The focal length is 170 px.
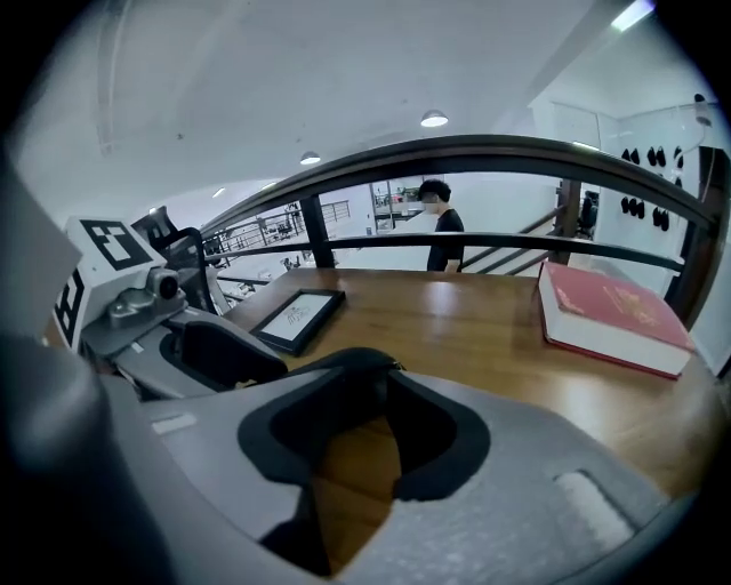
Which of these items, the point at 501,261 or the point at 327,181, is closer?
the point at 327,181

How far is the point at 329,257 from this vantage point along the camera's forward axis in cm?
57.5

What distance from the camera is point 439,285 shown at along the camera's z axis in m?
0.314

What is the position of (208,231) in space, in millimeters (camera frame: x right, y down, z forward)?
(-964, -340, 812)

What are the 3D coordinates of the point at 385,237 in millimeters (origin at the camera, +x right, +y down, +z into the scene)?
(54, -137, 461)

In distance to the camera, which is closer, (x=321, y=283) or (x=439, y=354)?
(x=439, y=354)

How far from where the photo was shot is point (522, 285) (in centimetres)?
26.3

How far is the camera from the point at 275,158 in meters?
3.397

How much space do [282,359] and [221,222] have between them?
35.81 inches

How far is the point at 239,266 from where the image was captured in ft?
10.622

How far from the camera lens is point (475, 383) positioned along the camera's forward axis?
0.143m

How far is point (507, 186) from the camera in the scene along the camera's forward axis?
1226 millimetres

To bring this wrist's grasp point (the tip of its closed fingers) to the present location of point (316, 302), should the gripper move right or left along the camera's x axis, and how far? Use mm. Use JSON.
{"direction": "left", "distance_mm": 84}

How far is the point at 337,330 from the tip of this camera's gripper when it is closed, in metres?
0.150

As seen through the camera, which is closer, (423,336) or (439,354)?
(439,354)

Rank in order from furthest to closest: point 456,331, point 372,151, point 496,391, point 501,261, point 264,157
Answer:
point 264,157, point 501,261, point 372,151, point 456,331, point 496,391

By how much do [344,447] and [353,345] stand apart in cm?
12.1

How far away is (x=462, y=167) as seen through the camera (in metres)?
0.293

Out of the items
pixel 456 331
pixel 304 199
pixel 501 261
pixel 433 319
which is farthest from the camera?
pixel 501 261

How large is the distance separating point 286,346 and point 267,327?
0.245 ft

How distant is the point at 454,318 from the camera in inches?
9.08

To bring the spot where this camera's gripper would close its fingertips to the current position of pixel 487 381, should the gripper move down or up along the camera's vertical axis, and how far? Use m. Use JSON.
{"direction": "down", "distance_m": 0.043}

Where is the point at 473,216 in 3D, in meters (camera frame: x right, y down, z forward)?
(1.054, -0.691, 1.466)

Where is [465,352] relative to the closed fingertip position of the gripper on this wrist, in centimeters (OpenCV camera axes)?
(12.3, 2.4, 7.1)

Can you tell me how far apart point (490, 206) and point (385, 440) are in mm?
1941

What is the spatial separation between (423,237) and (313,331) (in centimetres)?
34.1

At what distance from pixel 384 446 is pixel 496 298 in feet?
0.877
